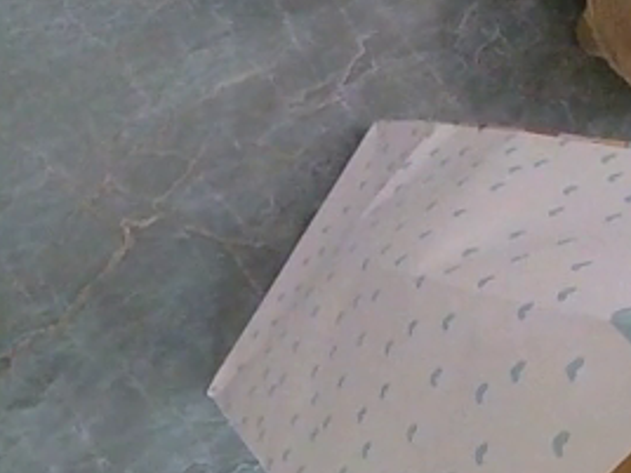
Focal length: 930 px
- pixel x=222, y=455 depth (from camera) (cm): 32.0
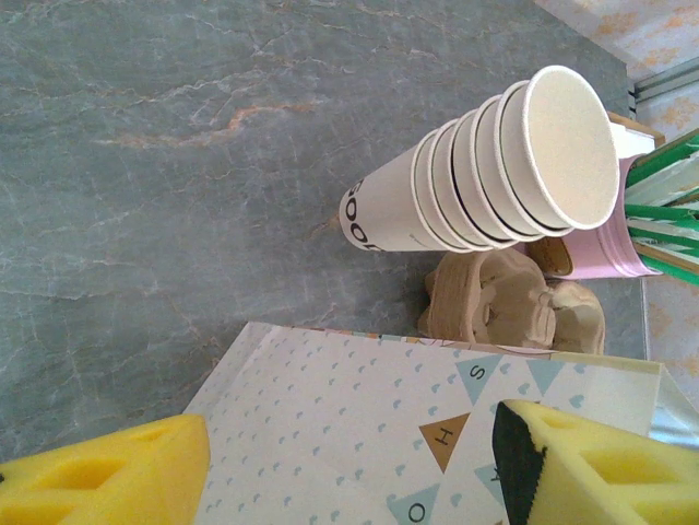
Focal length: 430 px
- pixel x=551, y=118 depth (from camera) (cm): 22.3
